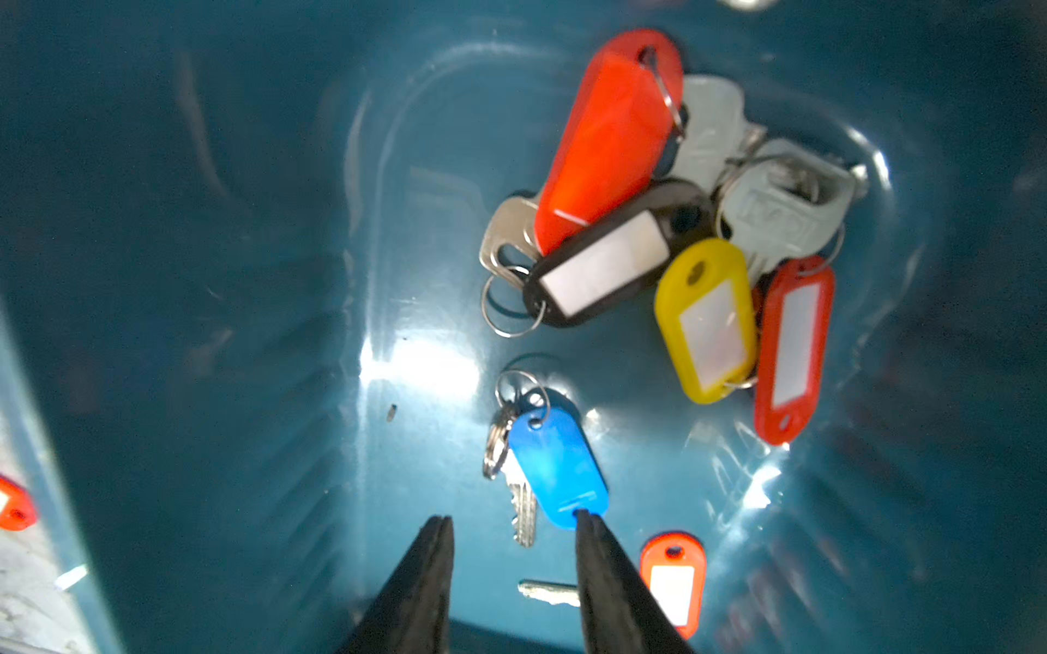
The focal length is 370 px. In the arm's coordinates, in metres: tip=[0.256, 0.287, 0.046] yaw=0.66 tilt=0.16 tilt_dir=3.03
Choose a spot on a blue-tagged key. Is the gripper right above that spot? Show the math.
Blue-tagged key: pixel (558, 467)
Going straight down, the gripper lands at: (526, 470)
Gap right in the image ≈ 0.010 m
Gap up in the image ≈ 0.001 m
Image right, in the arm's axes = (cos(yaw), sin(yaw)) = (cos(0.66), sin(0.66)) = (0.790, 0.613)
Image up, in the arm's axes = (-sin(yaw), cos(yaw)) = (-0.613, 0.790)
Move = gap right · image right + gap up · image up = 0.010 · (0.790, 0.613) + 0.001 · (-0.613, 0.790) = (0.007, 0.007) m
New position = tip + move = (0.256, 0.287) + (0.007, 0.007) = (0.263, 0.294) m
Length of the move = √(0.007² + 0.007²) = 0.010 m
Lined up (within 0.02 m)? 0.010 < 0.02, so yes
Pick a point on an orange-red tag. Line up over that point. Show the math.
Orange-red tag: pixel (674, 583)
Going straight down, the gripper lands at: (526, 470)
Gap right in the image ≈ 0.052 m
Gap up in the image ≈ -0.043 m
Image right, in the arm's axes = (cos(yaw), sin(yaw)) = (cos(0.66), sin(0.66)) = (0.790, 0.613)
Image up, in the arm's axes = (-sin(yaw), cos(yaw)) = (-0.613, 0.790)
Move = gap right · image right + gap up · image up = 0.052 · (0.790, 0.613) + (-0.043) · (-0.613, 0.790) = (0.067, -0.002) m
New position = tip + move = (0.256, 0.287) + (0.067, -0.002) = (0.323, 0.285) m
Length of the move = √(0.067² + (-0.002)²) = 0.067 m
Lined up before the move (within 0.02 m)? 0.067 ≥ 0.02, so no
